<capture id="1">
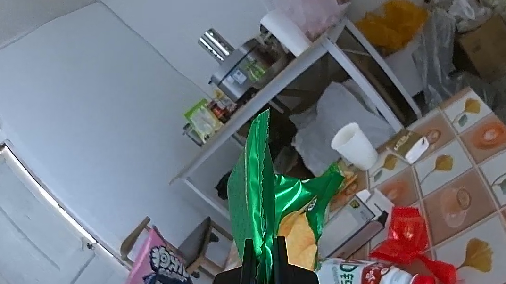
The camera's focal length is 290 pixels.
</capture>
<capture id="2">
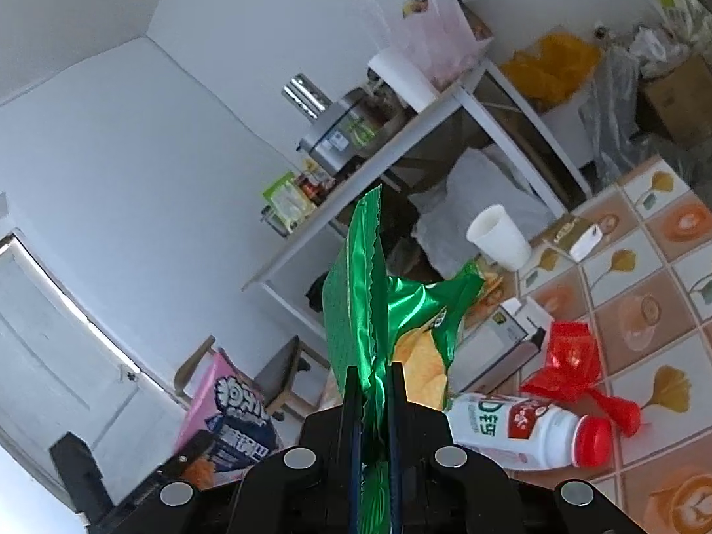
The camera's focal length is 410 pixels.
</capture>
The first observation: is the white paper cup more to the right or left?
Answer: Right
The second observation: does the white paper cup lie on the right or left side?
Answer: Right
